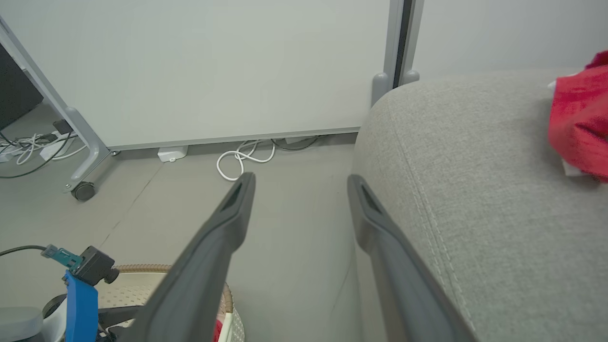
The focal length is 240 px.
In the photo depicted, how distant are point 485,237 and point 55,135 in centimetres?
163.7

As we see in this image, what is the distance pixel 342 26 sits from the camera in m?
0.541

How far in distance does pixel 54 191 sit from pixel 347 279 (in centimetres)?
105.4

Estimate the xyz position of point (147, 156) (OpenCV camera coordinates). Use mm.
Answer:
(-603, -55, 885)

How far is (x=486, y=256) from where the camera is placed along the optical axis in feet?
0.462

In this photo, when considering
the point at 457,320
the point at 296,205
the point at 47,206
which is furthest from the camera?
the point at 47,206

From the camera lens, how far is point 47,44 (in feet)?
1.901

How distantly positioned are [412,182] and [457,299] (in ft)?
0.322

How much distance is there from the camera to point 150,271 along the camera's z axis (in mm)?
387

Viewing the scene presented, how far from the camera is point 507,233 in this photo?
5.66 inches

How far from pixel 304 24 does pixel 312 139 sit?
14.92 inches

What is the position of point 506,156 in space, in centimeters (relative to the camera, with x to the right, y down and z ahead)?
(16.2, -1.2, 18.2)

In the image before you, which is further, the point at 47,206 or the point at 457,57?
the point at 47,206

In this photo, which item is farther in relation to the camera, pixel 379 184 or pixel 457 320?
pixel 379 184

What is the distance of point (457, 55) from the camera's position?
56.9cm

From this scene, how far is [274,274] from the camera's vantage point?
51.2 cm

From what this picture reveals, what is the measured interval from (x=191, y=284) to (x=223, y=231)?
0.062ft

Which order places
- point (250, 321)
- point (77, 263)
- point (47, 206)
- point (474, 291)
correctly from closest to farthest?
point (474, 291), point (77, 263), point (250, 321), point (47, 206)

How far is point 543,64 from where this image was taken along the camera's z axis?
565mm

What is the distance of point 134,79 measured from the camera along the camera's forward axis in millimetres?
645

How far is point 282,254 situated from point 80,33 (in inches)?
29.86

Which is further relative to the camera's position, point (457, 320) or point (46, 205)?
point (46, 205)

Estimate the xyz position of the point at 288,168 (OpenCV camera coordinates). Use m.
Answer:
(-0.050, -0.008, 0.751)
